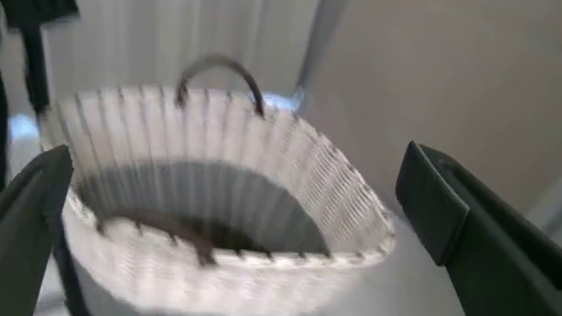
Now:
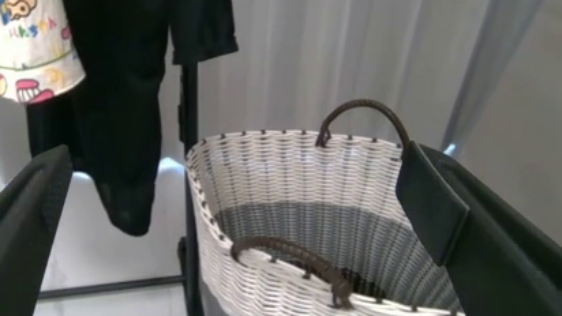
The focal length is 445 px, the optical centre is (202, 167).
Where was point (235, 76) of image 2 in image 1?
[88, 22]
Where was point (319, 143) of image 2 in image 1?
[178, 102]
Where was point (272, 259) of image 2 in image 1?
[138, 231]
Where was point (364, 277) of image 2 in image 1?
[229, 224]
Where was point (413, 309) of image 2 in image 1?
[272, 261]
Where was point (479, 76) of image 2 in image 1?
[321, 24]
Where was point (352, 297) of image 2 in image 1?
[216, 256]
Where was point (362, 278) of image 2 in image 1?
[227, 226]
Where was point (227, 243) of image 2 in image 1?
[92, 220]
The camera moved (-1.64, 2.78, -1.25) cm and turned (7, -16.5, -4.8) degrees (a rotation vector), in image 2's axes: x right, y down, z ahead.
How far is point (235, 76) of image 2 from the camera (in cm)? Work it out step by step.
Match in image 1: (88, 22)
Lens distortion: small
Corrected for the turn = (88, 22) rotated by (-7, 16.5, 4.8) degrees = (230, 80)
Parallax in x = 230 - 235 = -5 px, too small to triangulate
Depth by eye ≈ 128.3 cm
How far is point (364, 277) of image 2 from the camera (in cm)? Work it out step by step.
Match in image 1: (229, 224)
Lens distortion: small
Corrected for the turn = (229, 224) rotated by (-7, 16.5, 4.8) degrees = (358, 294)
Parallax in y = 294 - 277 = 17 px
Pixels from centre = 294 - 167 = 127 px
Depth = (focal length * move down - pixels from centre * move ahead) / parallax = (445 * 2.78 - 127 * (-1.25)) / 17 = (1237.1 - (-158.75)) / 17 = 1395.85 / 17 = 82.1 cm
